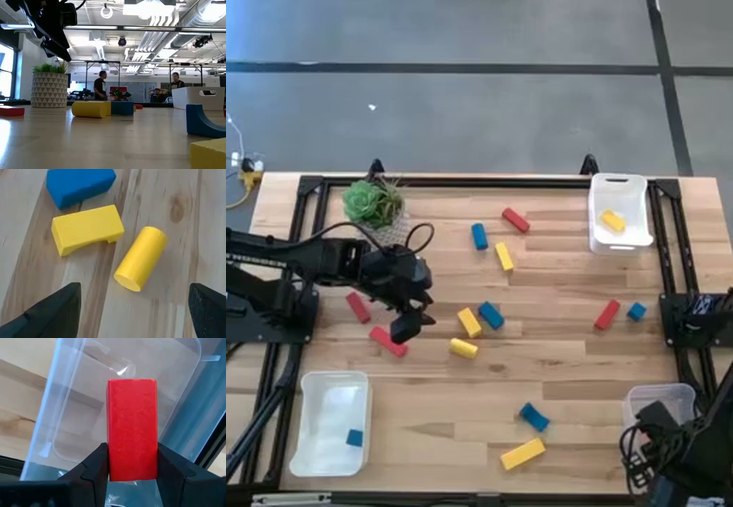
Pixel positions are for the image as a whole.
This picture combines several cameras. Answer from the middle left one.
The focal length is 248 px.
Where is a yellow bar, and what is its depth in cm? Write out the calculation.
Pixel: (88, 228)
Edge pixels: (54, 238), (120, 219)
Size in pixels = sqrt((120 - 54)**2 + (238 - 219)**2) = 69 px
Real size ~ 6.2 cm
Depth = focal length * real size / size in pixels = 248 * 6.2 / 69 = 22.3 cm
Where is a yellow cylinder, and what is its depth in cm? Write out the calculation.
Pixel: (140, 258)
Edge pixels: (124, 287), (159, 230)
Size in pixels = sqrt((159 - 124)**2 + (287 - 230)**2) = 67 px
Real size ~ 6.5 cm
Depth = focal length * real size / size in pixels = 248 * 6.5 / 67 = 24.1 cm
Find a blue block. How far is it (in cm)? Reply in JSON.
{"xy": [81, 178], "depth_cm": 23.0}
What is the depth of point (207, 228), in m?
0.296
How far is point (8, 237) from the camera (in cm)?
22.4
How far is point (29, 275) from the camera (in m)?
0.221
